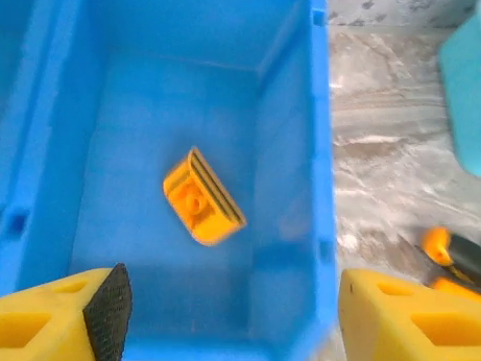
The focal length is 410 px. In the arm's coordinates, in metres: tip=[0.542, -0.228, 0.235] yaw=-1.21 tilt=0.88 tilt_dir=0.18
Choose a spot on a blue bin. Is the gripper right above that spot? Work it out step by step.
Blue bin: pixel (170, 48)
Spot straight below the gripper: (166, 306)
Offset right in the picture ≈ -0.011 m
Offset up in the picture ≈ 0.190 m
Picture right, in the arm's axes = (cos(yaw), sin(yaw)) = (cos(-1.21), sin(-1.21)) = (0.353, -0.936)
Picture up, in the arm's axes = (-sin(yaw), cos(yaw)) = (0.936, 0.353)
Move = offset right × picture right + offset up × picture up = -0.011 × (0.353, -0.936) + 0.190 × (0.936, 0.353) = (0.174, 0.077) m
Target = tip + move = (0.542, -0.228) + (0.174, 0.077) = (0.716, -0.151) m
Distance to move = √(0.174² + 0.077²) = 0.190 m
Lined up (within 0.02 m)? 0.190 ≥ 0.02, so no
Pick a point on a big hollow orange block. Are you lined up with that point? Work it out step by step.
Big hollow orange block: pixel (210, 214)
Spot straight below the gripper: (166, 306)
Offset right in the picture ≈ 0.022 m
Offset up in the picture ≈ 0.057 m
Picture right, in the arm's axes = (cos(yaw), sin(yaw)) = (cos(-1.21), sin(-1.21)) = (0.353, -0.936)
Picture up, in the arm's axes = (-sin(yaw), cos(yaw)) = (0.936, 0.353)
Move = offset right × picture right + offset up × picture up = 0.022 × (0.353, -0.936) + 0.057 × (0.936, 0.353) = (0.061, 0.000) m
Target = tip + move = (0.542, -0.228) + (0.061, 0.000) = (0.603, -0.228) m
Distance to move = √(0.061² + 0.000²) = 0.061 m
Lined up (within 0.02 m)? 0.061 ≥ 0.02, so no
